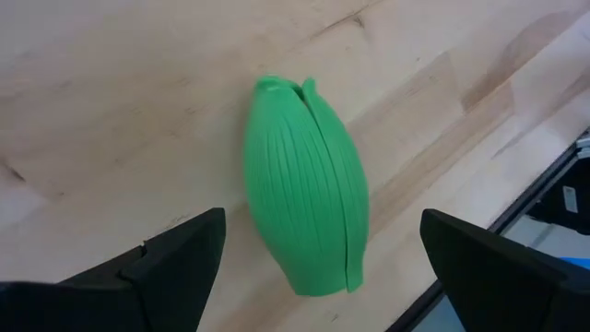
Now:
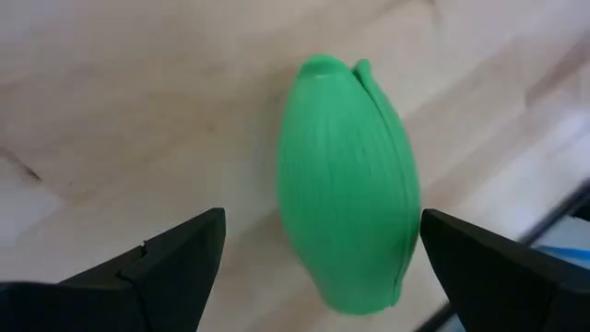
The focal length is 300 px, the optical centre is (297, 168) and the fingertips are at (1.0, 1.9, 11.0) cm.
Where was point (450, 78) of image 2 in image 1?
[388, 87]
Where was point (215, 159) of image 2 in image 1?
[184, 159]
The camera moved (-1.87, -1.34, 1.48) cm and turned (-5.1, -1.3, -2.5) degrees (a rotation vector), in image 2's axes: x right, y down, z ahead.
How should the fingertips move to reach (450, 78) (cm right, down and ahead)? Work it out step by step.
Same point in image 1: (388, 87)
Lens distortion: small
Corrected for the turn = (388, 87) rotated by (5.1, 1.3, 2.5) degrees = (402, 61)
Parallax in x = 402 − 450 = -48 px
Pixels from centre = 402 − 297 = 105 px
Depth = (focal length × move right − pixels from centre × move ahead) / parallax = (300 × (-1.87) − 105 × 1.48) / (-48) = (-561 − 155.4) / (-48) = -716.4 / (-48) = 14.9 cm
Right of the camera = (x − centre x) × depth / focal length = (450 − 297) × 14.9 / 300 = 7.6 cm
Down from the camera = (y − centre y) × depth / focal length = (78 − 168) × 14.9 / 300 = -4.5 cm
Offset = (right, down, depth) − fingertips = (7.6, -4.5, 14.9) − (1.0, 1.9, 11.0) = (6.6, -6.4, 3.9) cm
Is that point where the fingertips would close? no
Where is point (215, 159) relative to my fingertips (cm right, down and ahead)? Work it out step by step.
Same point in image 1: (184, 159)
Lens distortion: small
Corrected for the turn = (184, 159) rotated by (5.1, 1.3, 2.5) degrees = (192, 128)
Parallax in y = 128 − 159 = -31 px
Pixels from centre = 128 − 168 = -40 px
Depth = (focal length × move down − pixels from centre × move ahead) / parallax = (300 × (-1.34) − (-40) × 1.48) / (-31) = (-402 − (-59.2)) / (-31) = -342.8 / (-31) = 11.1 cm
Right of the camera = (x − centre x) × depth / focal length = (215 − 297) × 11.1 / 300 = -3.0 cm
Down from the camera = (y − centre y) × depth / focal length = (159 − 168) × 11.1 / 300 = -0.3 cm
Offset = (right, down, depth) − fingertips = (-3.0, -0.3, 11.1) − (1.0, 1.9, 11.0) = (-4.0, -2.2, 0.1) cm
Is that point where the fingertips would close? no
